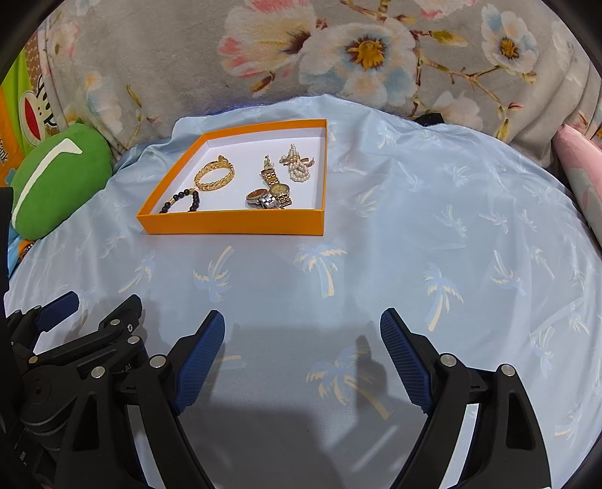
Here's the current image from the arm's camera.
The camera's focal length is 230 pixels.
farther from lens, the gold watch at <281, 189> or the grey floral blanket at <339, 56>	grey floral blanket
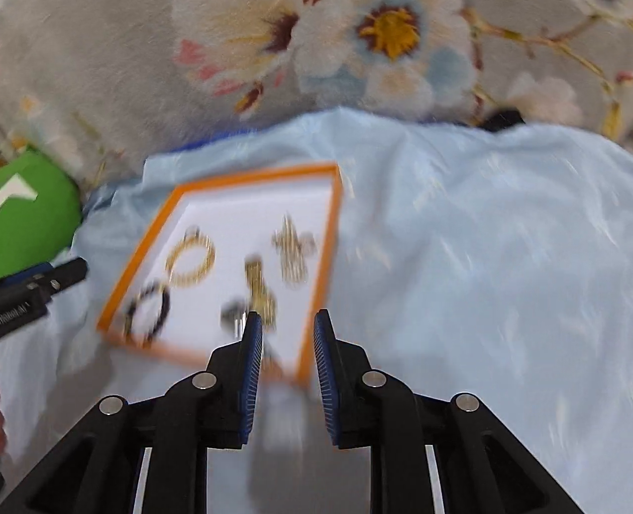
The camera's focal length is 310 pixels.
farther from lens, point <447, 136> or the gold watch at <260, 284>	point <447, 136>
